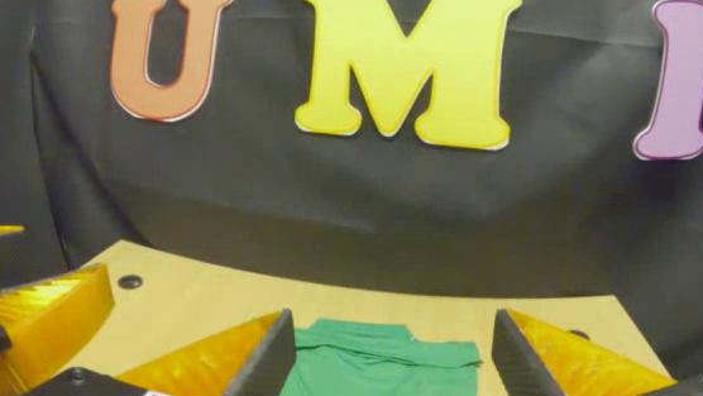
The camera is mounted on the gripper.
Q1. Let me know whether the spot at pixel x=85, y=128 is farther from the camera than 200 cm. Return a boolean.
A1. False

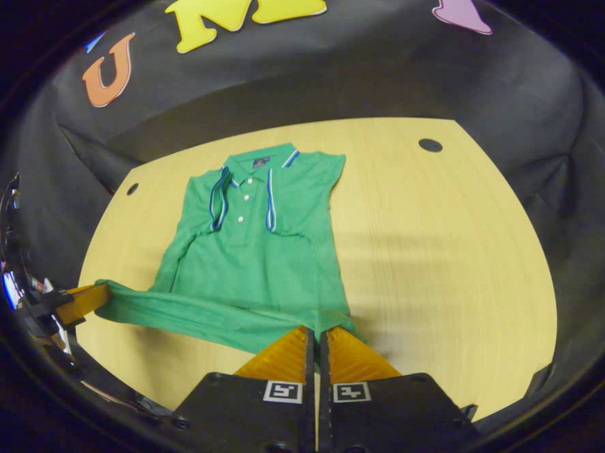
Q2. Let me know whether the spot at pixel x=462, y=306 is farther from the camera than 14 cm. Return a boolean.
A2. True

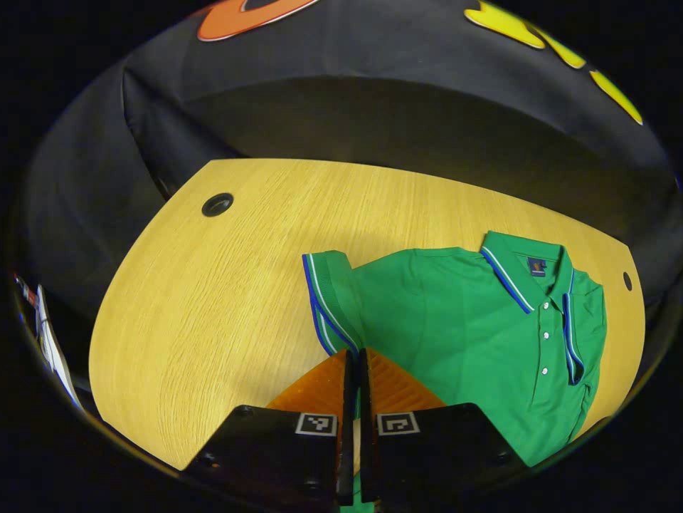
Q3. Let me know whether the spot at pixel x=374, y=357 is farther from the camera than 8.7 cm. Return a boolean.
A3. True

